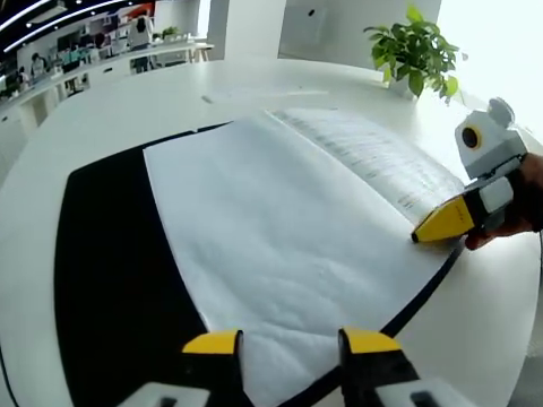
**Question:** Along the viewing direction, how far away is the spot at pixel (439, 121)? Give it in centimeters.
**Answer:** It's about 56.2 cm away.

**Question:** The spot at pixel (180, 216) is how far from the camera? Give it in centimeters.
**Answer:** Its depth is about 18.5 cm.

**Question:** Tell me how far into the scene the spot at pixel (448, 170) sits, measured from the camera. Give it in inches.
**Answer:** 10.9 in.

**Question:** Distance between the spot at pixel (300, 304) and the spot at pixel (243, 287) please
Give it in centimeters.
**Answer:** I'd say 3.7 cm.

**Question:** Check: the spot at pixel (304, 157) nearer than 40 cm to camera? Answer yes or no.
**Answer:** yes

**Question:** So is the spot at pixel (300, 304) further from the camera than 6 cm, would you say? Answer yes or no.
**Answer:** yes

